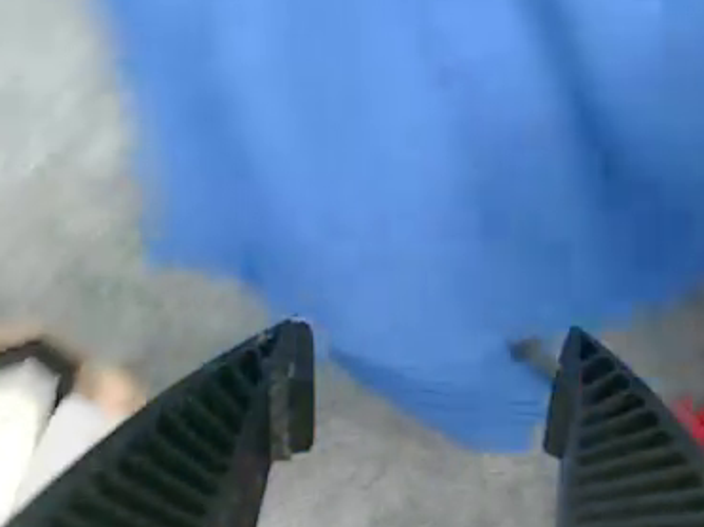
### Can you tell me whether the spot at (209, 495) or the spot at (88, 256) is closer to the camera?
the spot at (209, 495)

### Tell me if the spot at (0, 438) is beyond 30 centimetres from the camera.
no

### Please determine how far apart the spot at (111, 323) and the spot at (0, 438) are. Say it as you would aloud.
four centimetres

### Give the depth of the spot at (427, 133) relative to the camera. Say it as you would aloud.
twenty-one centimetres

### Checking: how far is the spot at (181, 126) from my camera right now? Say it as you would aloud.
twenty-one centimetres

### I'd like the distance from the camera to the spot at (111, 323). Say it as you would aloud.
twenty-three centimetres

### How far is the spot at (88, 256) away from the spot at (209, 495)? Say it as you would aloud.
fourteen centimetres

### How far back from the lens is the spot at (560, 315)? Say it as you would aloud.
twenty-four centimetres

